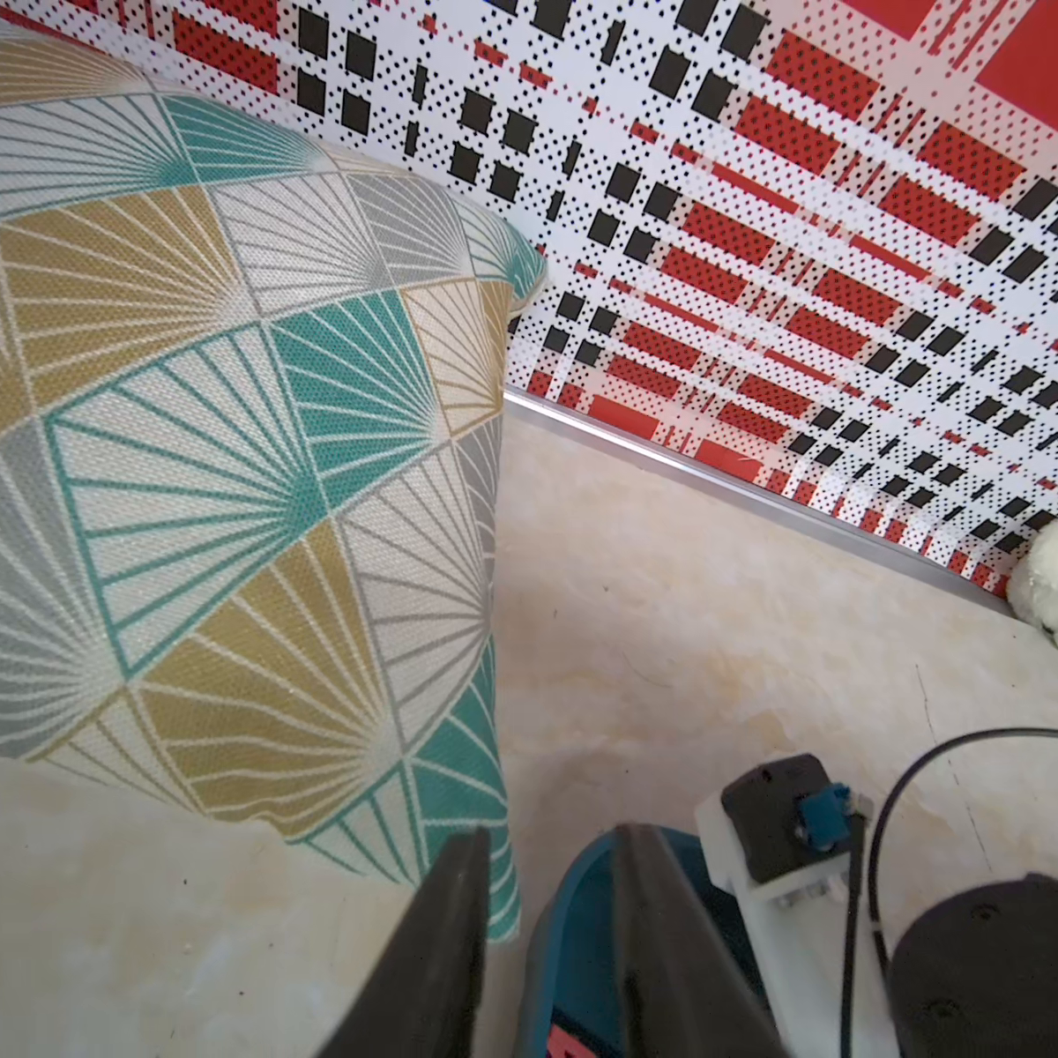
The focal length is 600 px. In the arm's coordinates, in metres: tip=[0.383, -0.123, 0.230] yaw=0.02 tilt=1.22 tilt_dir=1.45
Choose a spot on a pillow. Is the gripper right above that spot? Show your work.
Pillow: at (100, 343)
Going straight down, the gripper lands at: (354, 996)
Offset right in the picture ≈ -0.128 m
Offset up in the picture ≈ 0.134 m
Picture right, in the arm's axes = (cos(yaw), sin(yaw)) = (cos(0.02), sin(0.02)) = (1.000, 0.020)
Picture up, in the arm's axes = (-sin(yaw), cos(yaw)) = (-0.020, 1.000)
Move = offset right * picture right + offset up * picture up = -0.128 * (1.000, 0.020) + 0.134 * (-0.020, 1.000) = (-0.131, 0.131) m
Goal = tip + move = (0.383, -0.123) + (-0.131, 0.131) = (0.252, 0.008) m
Distance to move = sqrt((-0.131)^2 + 0.131^2) = 0.185 m
Lined up (within 0.02 m)? 0.185 >= 0.02, so no
